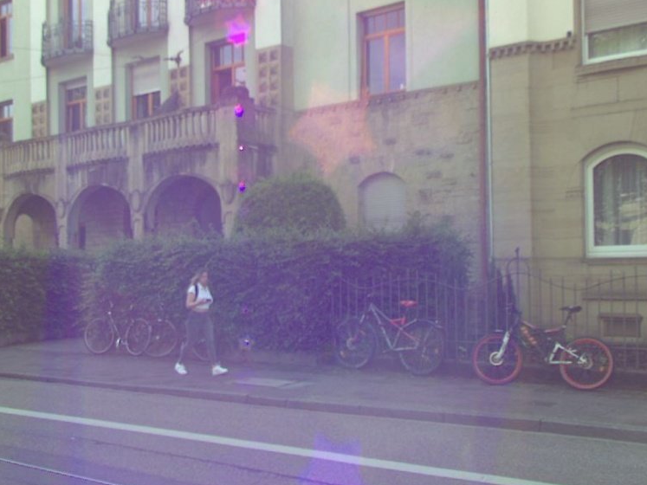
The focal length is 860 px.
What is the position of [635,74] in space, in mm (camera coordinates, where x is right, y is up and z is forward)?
(5655, 3000, 16607)

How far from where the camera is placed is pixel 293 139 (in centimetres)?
2099

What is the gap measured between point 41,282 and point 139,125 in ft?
15.7

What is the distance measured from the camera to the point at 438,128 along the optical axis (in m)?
18.8

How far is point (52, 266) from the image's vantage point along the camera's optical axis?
19.1 m

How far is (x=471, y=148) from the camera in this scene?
1838 cm

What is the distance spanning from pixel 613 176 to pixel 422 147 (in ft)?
12.7

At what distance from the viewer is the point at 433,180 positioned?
18805 mm

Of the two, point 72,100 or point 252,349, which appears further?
point 72,100

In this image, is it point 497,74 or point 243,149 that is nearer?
point 497,74

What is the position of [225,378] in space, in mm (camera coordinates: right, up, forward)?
(-1442, -1928, 12501)

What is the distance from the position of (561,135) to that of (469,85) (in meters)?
2.20

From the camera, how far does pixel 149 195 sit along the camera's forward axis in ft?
69.2

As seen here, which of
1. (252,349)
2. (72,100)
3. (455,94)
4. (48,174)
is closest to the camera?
(252,349)

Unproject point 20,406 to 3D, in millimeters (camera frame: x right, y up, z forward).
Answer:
(-3718, -1950, 10221)

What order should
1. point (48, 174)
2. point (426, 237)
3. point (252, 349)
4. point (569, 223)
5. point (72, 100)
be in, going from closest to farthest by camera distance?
point (252, 349) → point (426, 237) → point (569, 223) → point (48, 174) → point (72, 100)

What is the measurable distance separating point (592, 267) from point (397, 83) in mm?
7884

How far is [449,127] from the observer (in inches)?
734

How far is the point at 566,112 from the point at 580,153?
0.86 metres

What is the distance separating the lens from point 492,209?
17.9m

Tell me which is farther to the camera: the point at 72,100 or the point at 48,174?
the point at 72,100

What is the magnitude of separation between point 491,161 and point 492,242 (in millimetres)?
1574

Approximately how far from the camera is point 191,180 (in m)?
22.2
